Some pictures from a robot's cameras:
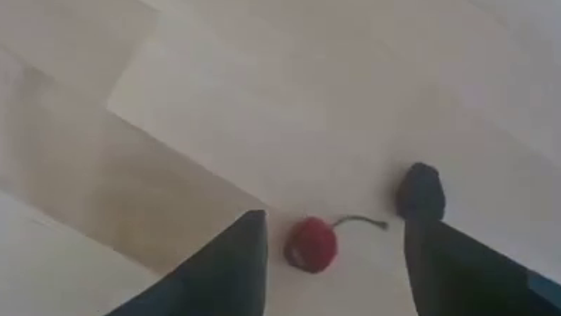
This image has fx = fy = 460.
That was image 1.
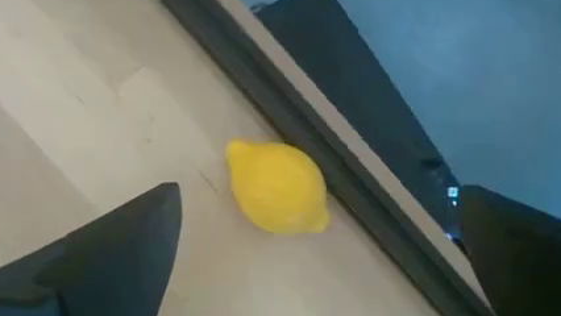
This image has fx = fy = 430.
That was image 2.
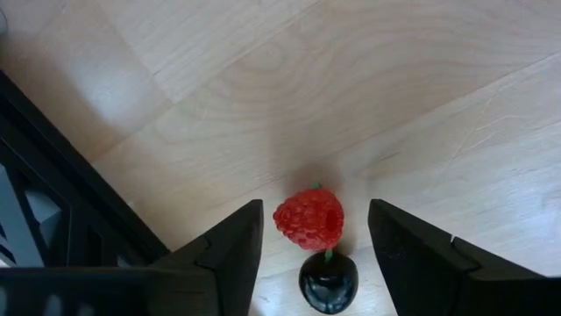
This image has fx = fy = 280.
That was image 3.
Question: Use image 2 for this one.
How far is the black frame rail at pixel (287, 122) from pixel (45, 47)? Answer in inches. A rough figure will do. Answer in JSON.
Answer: {"value_in": 5}

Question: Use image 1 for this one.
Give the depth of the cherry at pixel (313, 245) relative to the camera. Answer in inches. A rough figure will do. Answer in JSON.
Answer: {"value_in": 8}

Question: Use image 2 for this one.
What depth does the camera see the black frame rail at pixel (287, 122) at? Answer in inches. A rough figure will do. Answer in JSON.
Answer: {"value_in": 9}

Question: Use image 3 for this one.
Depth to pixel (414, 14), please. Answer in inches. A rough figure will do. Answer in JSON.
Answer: {"value_in": 3}

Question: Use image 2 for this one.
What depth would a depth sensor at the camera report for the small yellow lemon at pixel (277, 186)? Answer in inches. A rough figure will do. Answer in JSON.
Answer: {"value_in": 8}

